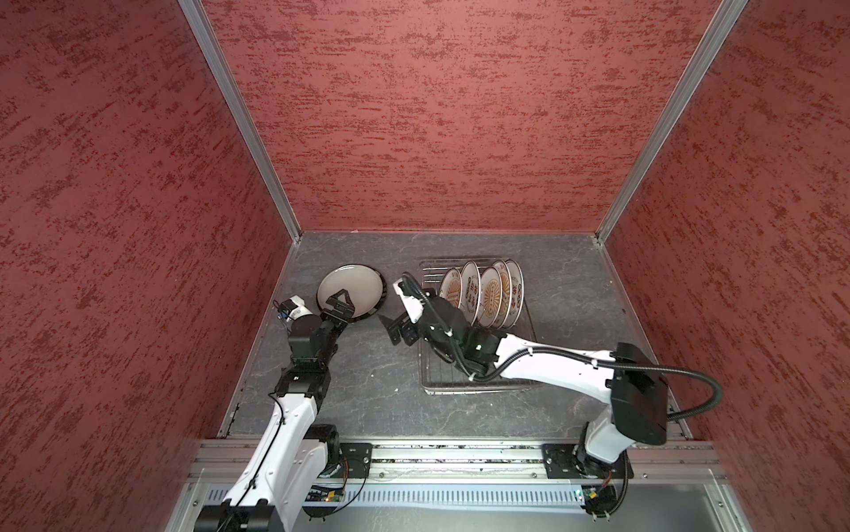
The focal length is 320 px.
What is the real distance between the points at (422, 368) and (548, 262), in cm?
60.5
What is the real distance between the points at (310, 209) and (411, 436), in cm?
85.6
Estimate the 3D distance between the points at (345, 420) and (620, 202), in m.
1.14
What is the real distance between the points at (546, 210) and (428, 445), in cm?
88.2
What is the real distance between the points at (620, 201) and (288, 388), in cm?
117.0
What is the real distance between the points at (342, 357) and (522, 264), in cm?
68.5
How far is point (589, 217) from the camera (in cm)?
124.9
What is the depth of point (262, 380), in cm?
88.5
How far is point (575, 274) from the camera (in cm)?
113.7
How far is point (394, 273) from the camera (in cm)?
112.6
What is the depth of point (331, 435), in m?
0.67
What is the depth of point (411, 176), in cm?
108.0
